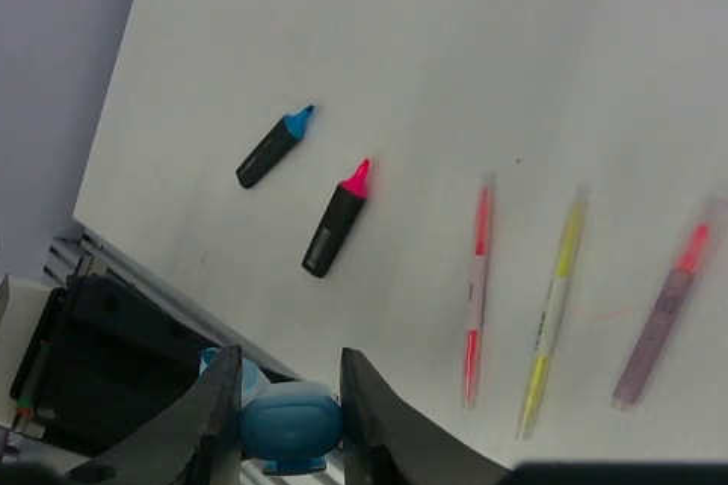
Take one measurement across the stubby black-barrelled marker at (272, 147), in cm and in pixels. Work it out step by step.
True size ≈ 9.6 cm
Edge pixels: (239, 181), (314, 106)
Size in the image = √((314 − 239)² + (181 − 106)²) = 106 px
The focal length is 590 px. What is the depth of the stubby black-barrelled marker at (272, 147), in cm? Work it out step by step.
Depth = focal length × true size ÷ size in the image = 590 × 9.6 ÷ 106 = 53.4 cm
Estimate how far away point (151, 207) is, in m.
0.648
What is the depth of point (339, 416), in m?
0.125
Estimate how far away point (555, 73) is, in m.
0.365
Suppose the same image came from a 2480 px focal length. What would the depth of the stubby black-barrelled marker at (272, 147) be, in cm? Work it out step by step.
Depth = focal length × true size ÷ size in the image = 2480 × 9.6 ÷ 106 = 224.6 cm
